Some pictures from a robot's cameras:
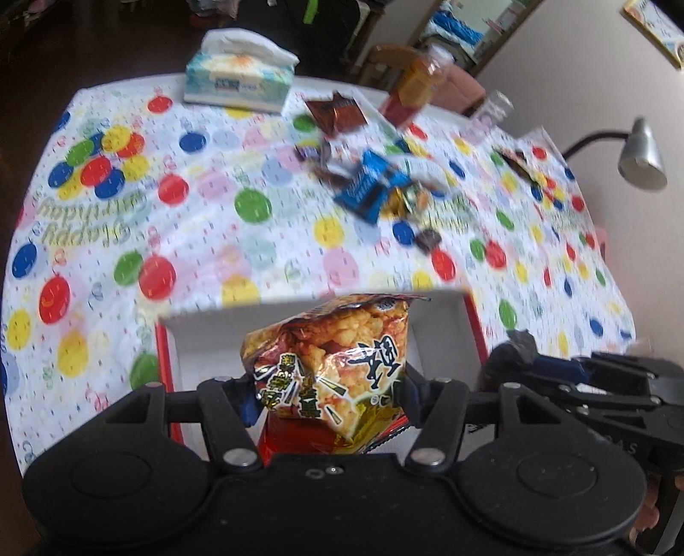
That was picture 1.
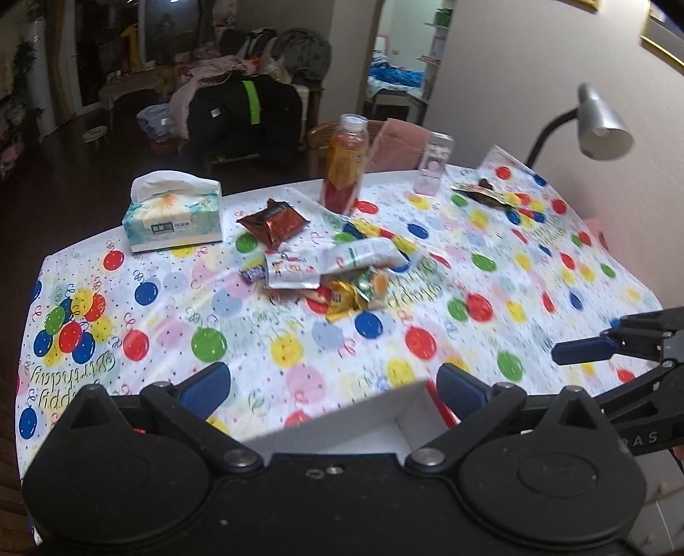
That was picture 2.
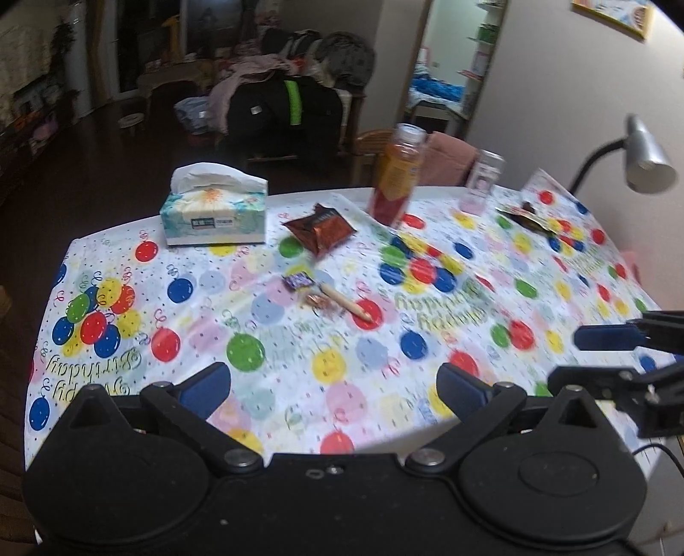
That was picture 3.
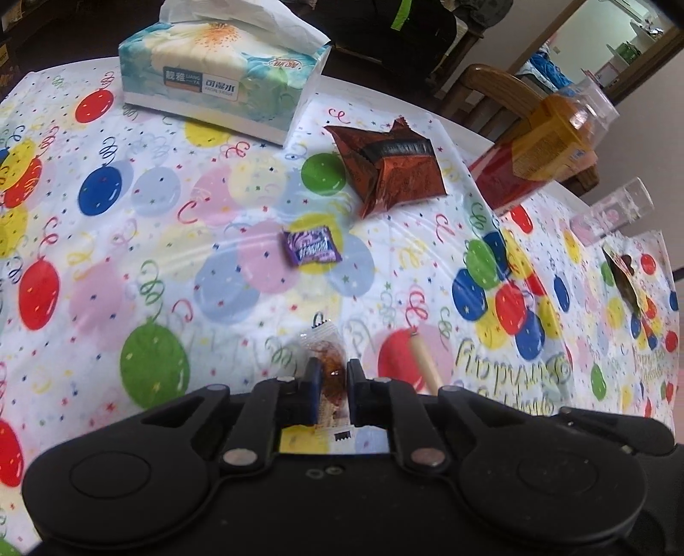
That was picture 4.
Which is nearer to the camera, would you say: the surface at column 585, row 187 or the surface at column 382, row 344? the surface at column 382, row 344
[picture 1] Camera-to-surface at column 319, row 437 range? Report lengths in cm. roughly 11.6 centimeters
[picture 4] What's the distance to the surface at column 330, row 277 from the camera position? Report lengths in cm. roughly 22.0 centimeters
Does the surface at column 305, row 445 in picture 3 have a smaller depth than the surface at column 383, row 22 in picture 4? yep
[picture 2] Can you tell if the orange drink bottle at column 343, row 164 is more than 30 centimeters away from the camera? yep
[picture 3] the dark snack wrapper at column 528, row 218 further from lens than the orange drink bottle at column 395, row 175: yep
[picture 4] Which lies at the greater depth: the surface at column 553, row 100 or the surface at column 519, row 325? the surface at column 519, row 325
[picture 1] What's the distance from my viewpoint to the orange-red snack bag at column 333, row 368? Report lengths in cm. roughly 11.8 centimeters
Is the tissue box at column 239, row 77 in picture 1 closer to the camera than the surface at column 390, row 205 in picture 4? nope
